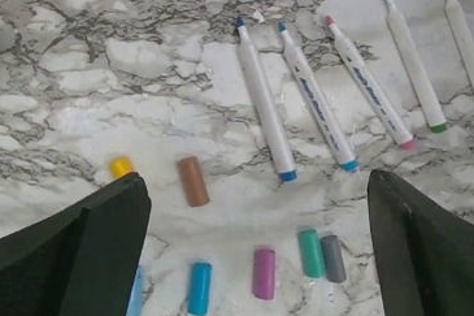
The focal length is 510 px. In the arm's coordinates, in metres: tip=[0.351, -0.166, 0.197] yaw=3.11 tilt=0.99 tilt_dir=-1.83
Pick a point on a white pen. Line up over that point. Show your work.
White pen: at (364, 79)
Going straight down, the gripper lands at: (174, 169)
Offset right in the image: about 0.130 m
Offset up in the image: about 0.060 m
Image right, in the arm's axes = (cos(yaw), sin(yaw)) = (cos(3.11), sin(3.11)) = (-1.000, 0.032)
Image up, in the arm's axes = (-sin(yaw), cos(yaw)) = (-0.032, -1.000)
Move = offset right * image right + offset up * image up = 0.130 * (-1.000, 0.032) + 0.060 * (-0.032, -1.000) = (-0.132, -0.056) m
New position = tip + move = (0.351, -0.166) + (-0.132, -0.056) = (0.219, -0.222) m
Length of the move = sqrt((-0.132)^2 + (-0.056)^2) = 0.143 m
Lined up before the move (within 0.02 m)? 0.143 >= 0.02, so no
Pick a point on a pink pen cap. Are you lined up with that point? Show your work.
Pink pen cap: at (264, 255)
Going straight down, the gripper lands at: (174, 169)
Offset right in the image: about 0.058 m
Offset up in the image: about -0.057 m
Image right, in the arm's axes = (cos(yaw), sin(yaw)) = (cos(3.11), sin(3.11)) = (-1.000, 0.032)
Image up, in the arm's axes = (-sin(yaw), cos(yaw)) = (-0.032, -1.000)
Move = offset right * image right + offset up * image up = 0.058 * (-1.000, 0.032) + (-0.057) * (-0.032, -1.000) = (-0.056, 0.059) m
New position = tip + move = (0.351, -0.166) + (-0.056, 0.059) = (0.295, -0.107) m
Length of the move = sqrt((-0.056)^2 + 0.059^2) = 0.081 m
Lined up (within 0.02 m)? 0.081 >= 0.02, so no
